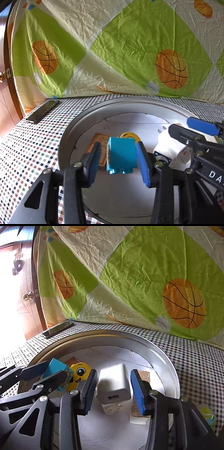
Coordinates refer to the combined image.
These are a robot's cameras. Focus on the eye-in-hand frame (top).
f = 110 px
> depth from camera for the phone at pixel (43, 111)
Measure in centimetres. Number only.
34.3
> Find the real distance, not the image one, between the spot at (129, 154) and the spot at (96, 162). Measure in centimetres. Number only.
4.1
> Estimate how far from the lens the blue toy block at pixel (121, 157) is. Measure in centimetres. Number only.
10.9
